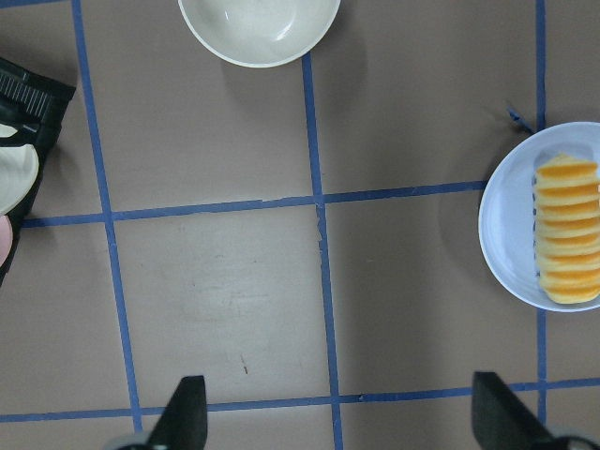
the bread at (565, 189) horizontal side vs hand: right
the bread approach depth from the jaw tips (centimeters): 28
Image up/down needed from the gripper axis for the bread: up
